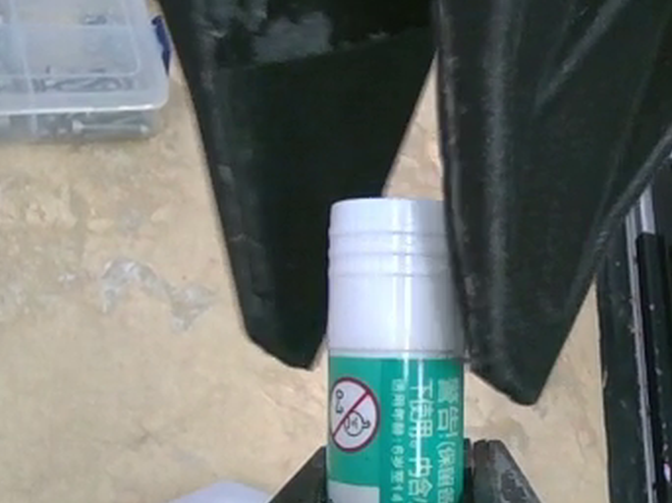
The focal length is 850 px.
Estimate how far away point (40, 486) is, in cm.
37.3
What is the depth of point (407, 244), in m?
0.116
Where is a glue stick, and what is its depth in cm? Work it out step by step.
Location: (393, 315)
Opposite edges: (329, 490), (462, 490)
Apparent size = 462 − 329 = 133 px
True size ≈ 1.8 cm
Depth = focal length × true size / apparent size = 850 × 1.8 / 133 = 11.5 cm
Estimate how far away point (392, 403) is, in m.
0.115
